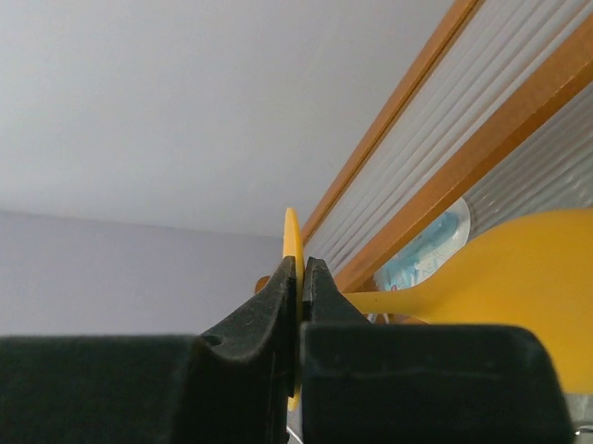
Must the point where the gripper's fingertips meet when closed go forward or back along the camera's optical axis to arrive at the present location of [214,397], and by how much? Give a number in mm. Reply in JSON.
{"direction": "back", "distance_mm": 108}

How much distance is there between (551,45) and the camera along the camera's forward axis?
165mm

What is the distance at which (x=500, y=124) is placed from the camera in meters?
0.180

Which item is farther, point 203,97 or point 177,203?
point 177,203

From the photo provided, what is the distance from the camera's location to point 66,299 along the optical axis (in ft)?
2.288

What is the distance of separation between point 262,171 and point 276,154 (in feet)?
0.175

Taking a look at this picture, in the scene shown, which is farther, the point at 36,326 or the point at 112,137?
the point at 36,326

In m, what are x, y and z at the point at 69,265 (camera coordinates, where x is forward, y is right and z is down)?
(0.719, -0.391, 0.076)

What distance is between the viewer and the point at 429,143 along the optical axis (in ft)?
0.800

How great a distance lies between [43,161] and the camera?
0.576 m

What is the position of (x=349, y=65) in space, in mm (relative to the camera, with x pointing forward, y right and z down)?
(407, 55, -161)

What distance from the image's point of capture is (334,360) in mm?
33

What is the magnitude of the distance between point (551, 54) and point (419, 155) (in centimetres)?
10.1

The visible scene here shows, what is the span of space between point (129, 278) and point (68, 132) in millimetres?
310

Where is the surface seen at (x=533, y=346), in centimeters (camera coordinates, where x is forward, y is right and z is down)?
(3.4, 2.1, 1.1)

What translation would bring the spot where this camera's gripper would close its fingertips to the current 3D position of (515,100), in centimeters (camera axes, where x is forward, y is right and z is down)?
(2.5, 9.5, -7.3)

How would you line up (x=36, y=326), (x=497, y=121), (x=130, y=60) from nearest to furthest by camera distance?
(x=497, y=121)
(x=130, y=60)
(x=36, y=326)

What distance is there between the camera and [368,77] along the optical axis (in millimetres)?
420

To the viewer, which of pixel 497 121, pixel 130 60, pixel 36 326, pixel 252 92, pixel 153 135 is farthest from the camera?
pixel 36 326

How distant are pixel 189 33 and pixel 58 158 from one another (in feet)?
1.018

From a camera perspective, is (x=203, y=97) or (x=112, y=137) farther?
(x=112, y=137)

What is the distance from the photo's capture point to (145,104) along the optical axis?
0.470 meters

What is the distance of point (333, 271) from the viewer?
0.345 meters

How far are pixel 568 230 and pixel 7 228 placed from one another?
0.819 m

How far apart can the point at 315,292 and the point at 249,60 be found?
355 millimetres

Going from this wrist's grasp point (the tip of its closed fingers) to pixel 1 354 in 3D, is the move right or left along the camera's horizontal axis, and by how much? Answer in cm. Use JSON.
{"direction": "left", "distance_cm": 2.9}

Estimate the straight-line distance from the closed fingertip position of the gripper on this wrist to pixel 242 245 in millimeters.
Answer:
696
